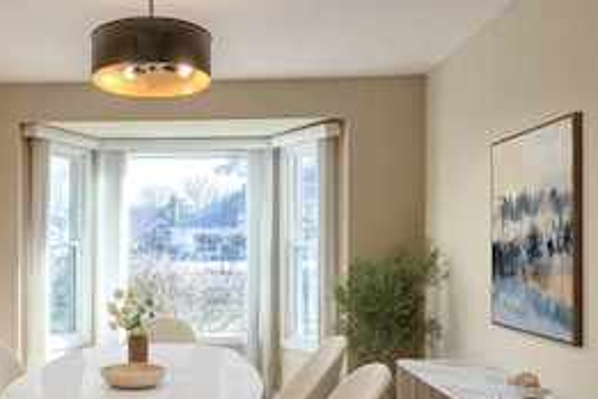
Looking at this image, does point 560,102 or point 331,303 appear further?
point 331,303

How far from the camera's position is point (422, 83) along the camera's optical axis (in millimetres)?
5491

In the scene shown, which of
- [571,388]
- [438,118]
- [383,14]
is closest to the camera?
[571,388]

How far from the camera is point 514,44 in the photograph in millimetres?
3903

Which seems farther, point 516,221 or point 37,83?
point 37,83

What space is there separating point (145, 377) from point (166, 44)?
4.36ft

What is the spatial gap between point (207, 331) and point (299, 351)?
0.89 metres

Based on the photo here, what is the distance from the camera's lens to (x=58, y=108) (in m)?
5.19

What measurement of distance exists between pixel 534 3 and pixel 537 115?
1.78ft

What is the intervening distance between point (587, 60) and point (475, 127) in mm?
1261

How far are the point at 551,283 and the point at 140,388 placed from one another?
185cm

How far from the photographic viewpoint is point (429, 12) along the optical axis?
4067mm

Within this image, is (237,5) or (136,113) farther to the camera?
(136,113)

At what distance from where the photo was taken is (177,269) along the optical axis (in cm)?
616

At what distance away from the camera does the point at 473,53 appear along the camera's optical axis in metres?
4.51

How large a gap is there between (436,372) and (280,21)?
81.2 inches

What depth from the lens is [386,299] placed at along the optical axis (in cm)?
481

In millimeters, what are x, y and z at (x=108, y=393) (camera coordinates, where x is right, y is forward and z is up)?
(-771, 2741, -785)

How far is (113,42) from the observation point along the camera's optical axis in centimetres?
271

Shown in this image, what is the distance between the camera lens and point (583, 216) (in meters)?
3.16

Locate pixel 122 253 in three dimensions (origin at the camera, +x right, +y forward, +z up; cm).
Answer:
(-157, 608, -48)

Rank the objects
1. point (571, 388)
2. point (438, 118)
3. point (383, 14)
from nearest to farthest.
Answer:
point (571, 388) < point (383, 14) < point (438, 118)

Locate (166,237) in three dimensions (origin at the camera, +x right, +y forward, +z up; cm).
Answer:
(-119, 618, -34)
